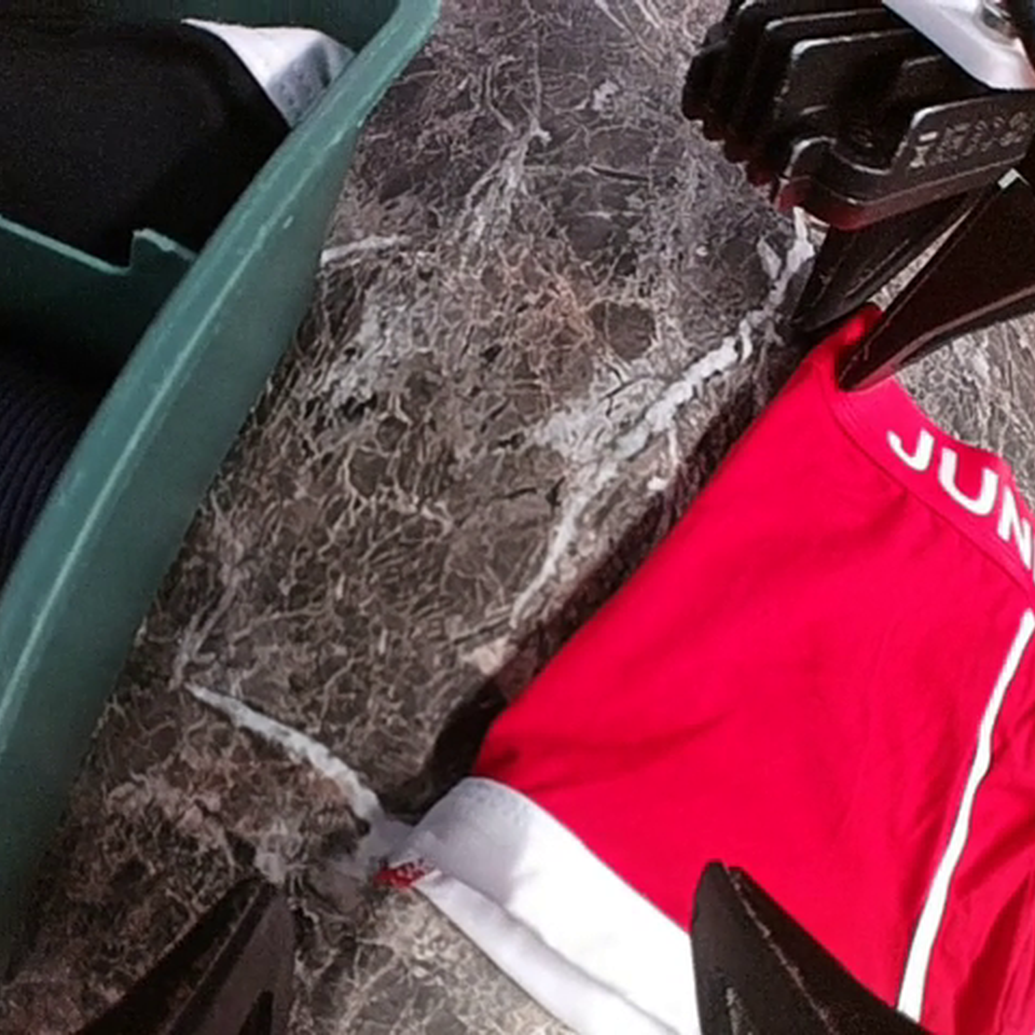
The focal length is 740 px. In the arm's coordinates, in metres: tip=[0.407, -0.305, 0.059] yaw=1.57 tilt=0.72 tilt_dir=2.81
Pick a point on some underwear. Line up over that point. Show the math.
Underwear: at (861, 695)
Where the gripper would land: (438, 863)
Error right in the image ≈ 0.104 m
Error up in the image ≈ 0.027 m
Image right, in the arm's axes = (cos(yaw), sin(yaw)) = (cos(1.57), sin(1.57)) = (0.001, 1.000)
Image up, in the arm's axes = (-sin(yaw), cos(yaw)) = (-1.000, 0.001)
Move = error right × image right + error up × image up = 0.104 × (0.001, 1.000) + 0.027 × (-1.000, 0.001) = (-0.027, 0.104) m
Goal = tip + move = (0.407, -0.305) + (-0.027, 0.104) = (0.380, -0.201) m
Length of the move = √((-0.027)² + 0.104²) = 0.107 m
Lined up to begin with (within 0.02 m)? 0.107 ≥ 0.02, so no
